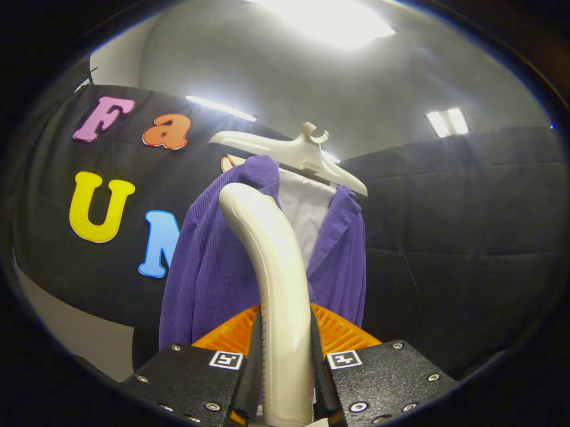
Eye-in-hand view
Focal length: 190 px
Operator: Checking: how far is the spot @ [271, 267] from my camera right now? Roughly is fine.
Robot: Measured from the camera, the spot @ [271, 267] is 117 mm away.
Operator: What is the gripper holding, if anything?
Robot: The gripper is holding a curved, cream-white object shaped like a thick handle or tube.
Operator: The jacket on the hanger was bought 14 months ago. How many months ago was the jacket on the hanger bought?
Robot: The jacket was bought 14 months ago.
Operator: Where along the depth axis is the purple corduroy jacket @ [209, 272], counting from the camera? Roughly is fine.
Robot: The purple corduroy jacket @ [209, 272] is at a depth of 224 mm.
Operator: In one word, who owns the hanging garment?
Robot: Unknown
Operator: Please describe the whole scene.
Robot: A purple jacket with a white lining hangs on a white hanger in front of black fabric. Colorful letters are attached to the black fabric on the left, and bright lights shine overhead. In the foreground, a gripper with orange fingers holds a curved, cream-white object.
